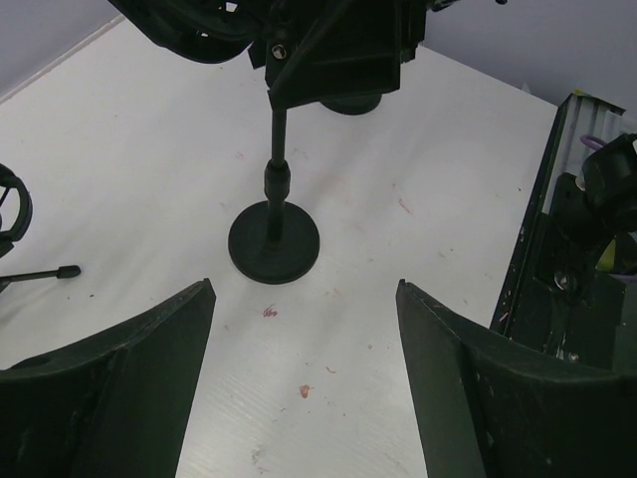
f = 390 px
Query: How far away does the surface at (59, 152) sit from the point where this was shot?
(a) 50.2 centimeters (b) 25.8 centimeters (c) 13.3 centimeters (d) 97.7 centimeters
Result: a
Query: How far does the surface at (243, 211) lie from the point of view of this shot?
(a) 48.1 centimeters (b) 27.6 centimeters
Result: a
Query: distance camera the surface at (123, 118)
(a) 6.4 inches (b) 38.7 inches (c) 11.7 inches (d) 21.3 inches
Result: d
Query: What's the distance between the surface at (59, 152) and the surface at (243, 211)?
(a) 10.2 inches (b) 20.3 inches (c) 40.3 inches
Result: a
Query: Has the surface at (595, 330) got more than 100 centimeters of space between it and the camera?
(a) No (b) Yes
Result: a
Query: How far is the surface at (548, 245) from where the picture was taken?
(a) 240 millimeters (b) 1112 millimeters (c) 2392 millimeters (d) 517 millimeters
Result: d
